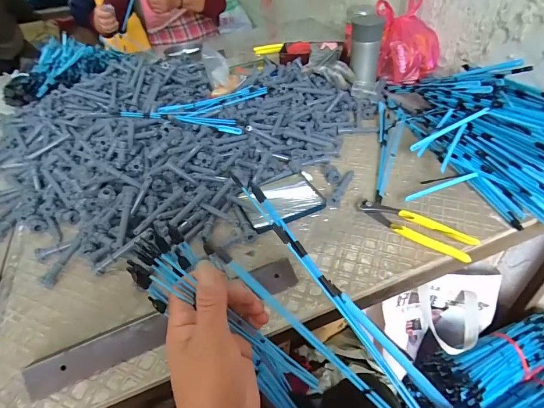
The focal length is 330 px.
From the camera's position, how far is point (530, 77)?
0.65m

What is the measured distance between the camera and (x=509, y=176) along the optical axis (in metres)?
0.51

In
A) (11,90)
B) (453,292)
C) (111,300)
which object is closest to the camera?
(111,300)

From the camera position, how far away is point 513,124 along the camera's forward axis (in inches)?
20.86

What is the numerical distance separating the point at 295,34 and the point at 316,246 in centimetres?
99.0

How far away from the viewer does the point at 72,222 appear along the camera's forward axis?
548 mm

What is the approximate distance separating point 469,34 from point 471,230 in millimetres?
521

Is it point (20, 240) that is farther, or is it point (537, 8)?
point (537, 8)

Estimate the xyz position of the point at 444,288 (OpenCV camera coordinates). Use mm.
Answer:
(384, 188, 732)

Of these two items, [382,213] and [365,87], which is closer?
[382,213]

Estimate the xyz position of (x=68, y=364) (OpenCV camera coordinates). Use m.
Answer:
(-0.222, 0.175, 0.359)

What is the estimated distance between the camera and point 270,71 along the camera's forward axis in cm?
81.8

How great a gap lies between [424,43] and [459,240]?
569 millimetres

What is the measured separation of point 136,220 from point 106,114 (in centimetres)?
36.0

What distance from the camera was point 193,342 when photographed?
0.744 feet

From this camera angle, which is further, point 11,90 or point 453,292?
point 11,90

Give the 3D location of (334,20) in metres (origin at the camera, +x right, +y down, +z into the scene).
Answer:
(0.232, -0.684, 1.224)

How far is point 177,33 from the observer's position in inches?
54.48

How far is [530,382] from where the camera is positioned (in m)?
0.68

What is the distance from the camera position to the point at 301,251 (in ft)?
0.95

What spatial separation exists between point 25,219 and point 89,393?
357mm

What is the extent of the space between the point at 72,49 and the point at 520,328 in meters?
1.41

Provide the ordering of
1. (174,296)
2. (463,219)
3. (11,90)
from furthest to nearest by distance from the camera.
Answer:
(11,90), (463,219), (174,296)
